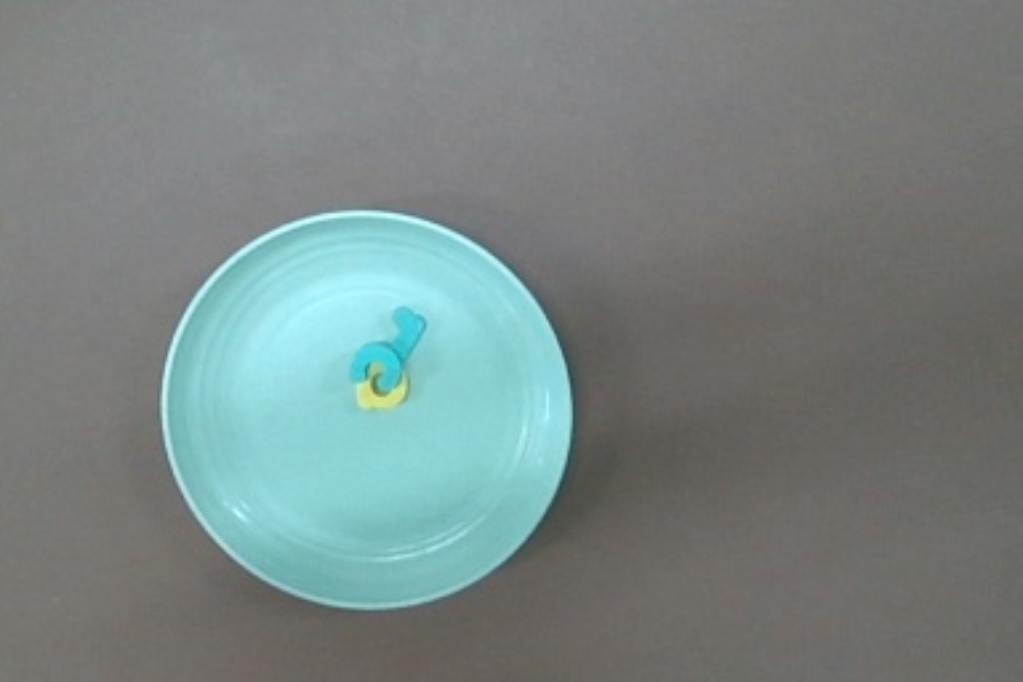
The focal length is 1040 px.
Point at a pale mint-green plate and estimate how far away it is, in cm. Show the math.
Location: (384, 507)
Edges: (223, 267), (511, 555)
Apparent size = sqrt((511 - 223)^2 + (555 - 267)^2) = 407 px
Actual size: about 19.7 cm
Distance = focal length * actual size / apparent size = 1040 * 19.7 / 407 = 50.3 cm
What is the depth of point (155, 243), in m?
0.50
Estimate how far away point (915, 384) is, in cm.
51.9
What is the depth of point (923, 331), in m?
0.51
